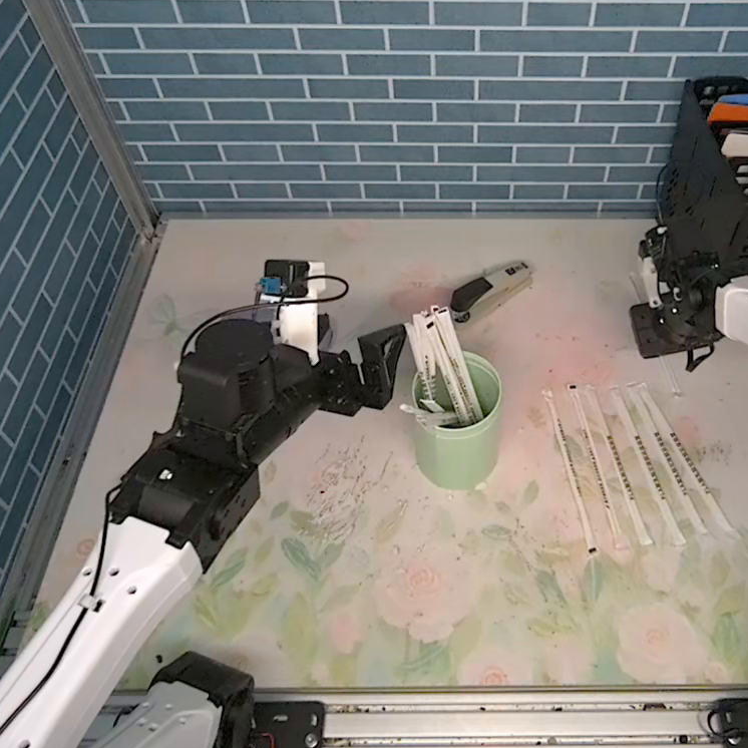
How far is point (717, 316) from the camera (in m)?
0.730
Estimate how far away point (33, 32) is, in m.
0.970
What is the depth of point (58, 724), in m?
0.425
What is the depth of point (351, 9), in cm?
98.7
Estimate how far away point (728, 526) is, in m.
0.901
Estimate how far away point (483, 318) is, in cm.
109.7
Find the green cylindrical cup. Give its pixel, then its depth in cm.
(462, 455), 87.4 cm
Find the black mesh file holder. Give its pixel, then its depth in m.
(711, 198), 0.971 m
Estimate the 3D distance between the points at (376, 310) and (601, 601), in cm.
51.0
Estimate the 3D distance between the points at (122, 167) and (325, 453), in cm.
57.9
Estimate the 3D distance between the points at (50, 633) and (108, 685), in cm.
5.0
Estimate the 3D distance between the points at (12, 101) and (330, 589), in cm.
71.1
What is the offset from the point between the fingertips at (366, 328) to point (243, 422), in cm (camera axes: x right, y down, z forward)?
-6.6, 5.9, -19.2
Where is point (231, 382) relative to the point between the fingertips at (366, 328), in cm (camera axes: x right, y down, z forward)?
-6.8, 2.6, -21.3
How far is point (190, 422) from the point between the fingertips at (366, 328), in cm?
22.8
